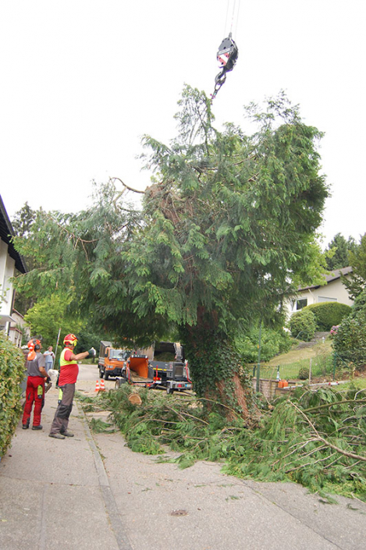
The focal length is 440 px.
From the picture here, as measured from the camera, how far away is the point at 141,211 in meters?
9.17

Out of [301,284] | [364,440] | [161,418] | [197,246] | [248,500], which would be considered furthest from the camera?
[301,284]

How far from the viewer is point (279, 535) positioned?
4195mm

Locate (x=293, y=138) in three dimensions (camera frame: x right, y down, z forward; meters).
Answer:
(2.04, -2.51, 8.14)

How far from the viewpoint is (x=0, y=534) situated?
150 inches

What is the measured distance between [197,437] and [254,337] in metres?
18.3

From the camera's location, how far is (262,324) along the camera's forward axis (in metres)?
11.4

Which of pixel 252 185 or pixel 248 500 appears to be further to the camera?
pixel 252 185

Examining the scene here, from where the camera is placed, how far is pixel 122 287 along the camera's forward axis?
8359 millimetres

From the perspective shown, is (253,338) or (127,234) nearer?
(127,234)

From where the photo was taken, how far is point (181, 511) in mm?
4738

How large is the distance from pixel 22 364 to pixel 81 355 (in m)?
2.26

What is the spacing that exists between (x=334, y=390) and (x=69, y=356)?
16.0ft

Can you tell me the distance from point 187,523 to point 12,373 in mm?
2534

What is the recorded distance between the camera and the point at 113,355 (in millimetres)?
28703

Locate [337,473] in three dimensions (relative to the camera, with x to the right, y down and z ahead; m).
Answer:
(2.03, 2.61, 5.81)

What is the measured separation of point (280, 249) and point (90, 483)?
5161 mm

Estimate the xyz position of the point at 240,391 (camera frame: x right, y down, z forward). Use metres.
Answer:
(1.22, 2.46, 9.38)

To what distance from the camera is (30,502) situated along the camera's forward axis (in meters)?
4.63

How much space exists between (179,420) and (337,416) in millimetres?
3331

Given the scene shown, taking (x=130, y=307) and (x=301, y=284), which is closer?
(x=130, y=307)

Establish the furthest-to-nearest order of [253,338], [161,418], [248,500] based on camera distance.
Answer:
[253,338] → [161,418] → [248,500]

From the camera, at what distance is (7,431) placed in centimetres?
507
